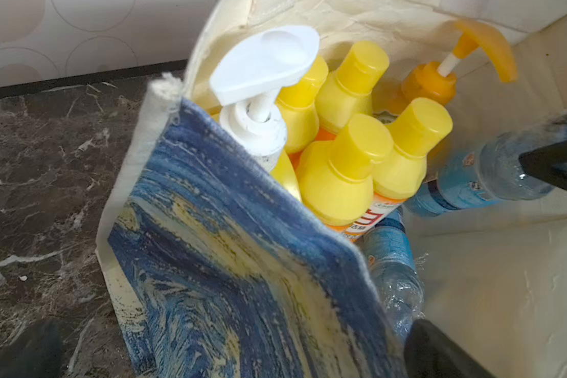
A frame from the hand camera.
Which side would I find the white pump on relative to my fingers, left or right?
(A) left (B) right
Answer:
B
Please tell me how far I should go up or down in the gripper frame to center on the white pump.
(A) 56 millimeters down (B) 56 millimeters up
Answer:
B
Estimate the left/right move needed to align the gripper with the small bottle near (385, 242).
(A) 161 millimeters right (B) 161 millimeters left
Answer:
A
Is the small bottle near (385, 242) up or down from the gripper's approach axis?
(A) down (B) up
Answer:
A
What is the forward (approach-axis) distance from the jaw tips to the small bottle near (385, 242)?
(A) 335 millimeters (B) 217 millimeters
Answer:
B
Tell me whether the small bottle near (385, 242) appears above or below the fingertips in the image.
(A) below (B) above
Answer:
B
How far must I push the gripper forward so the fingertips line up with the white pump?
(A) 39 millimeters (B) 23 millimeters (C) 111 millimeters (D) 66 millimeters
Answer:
D
